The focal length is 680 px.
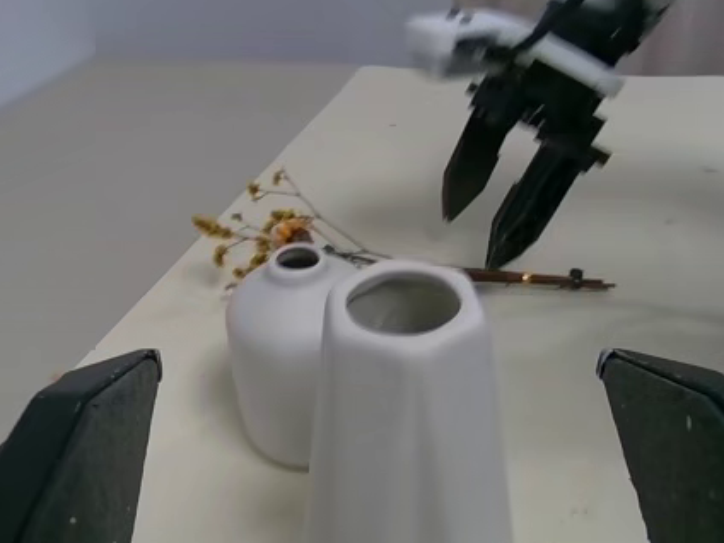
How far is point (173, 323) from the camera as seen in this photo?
408 millimetres

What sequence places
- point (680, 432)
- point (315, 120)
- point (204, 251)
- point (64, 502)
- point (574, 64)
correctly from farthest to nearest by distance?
point (315, 120) → point (204, 251) → point (574, 64) → point (680, 432) → point (64, 502)

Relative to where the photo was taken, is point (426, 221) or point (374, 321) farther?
point (426, 221)

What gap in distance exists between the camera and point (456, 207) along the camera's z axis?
44.6 centimetres

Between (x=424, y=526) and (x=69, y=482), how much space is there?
5.42 inches

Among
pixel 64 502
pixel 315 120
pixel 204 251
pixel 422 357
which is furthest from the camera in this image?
pixel 315 120

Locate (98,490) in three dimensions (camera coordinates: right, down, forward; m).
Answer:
(-0.030, 0.025, 0.073)

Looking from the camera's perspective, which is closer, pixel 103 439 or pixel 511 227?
pixel 103 439

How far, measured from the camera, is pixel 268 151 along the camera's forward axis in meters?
0.628

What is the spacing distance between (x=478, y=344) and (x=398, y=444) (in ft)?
0.108

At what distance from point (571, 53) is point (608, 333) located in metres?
0.152

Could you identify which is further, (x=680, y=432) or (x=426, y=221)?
(x=426, y=221)

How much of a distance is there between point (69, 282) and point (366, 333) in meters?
0.350

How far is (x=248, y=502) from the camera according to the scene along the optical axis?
0.951 ft

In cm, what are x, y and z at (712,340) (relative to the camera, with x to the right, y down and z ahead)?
(19.3, 3.9, 38.0)

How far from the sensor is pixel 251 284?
0.282 m

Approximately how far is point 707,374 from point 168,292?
0.391 meters

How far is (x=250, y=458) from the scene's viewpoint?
1.020 ft

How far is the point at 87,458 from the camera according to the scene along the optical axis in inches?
2.77

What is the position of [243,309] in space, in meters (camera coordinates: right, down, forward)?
(-0.049, 0.016, 0.277)

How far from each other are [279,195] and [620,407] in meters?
0.464

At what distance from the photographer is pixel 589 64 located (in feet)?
1.177

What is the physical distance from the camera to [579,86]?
1.177 feet
